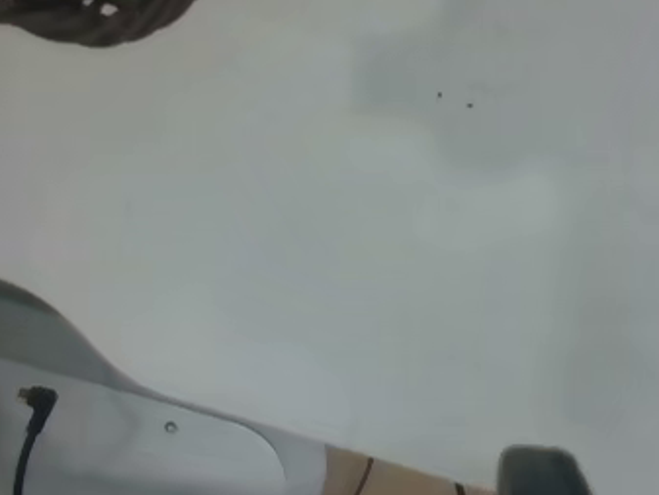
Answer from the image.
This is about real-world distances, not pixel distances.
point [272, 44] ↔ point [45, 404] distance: 448mm
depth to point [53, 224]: 384mm
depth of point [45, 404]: 747mm
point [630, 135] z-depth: 363mm
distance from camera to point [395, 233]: 378mm
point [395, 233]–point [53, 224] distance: 110mm
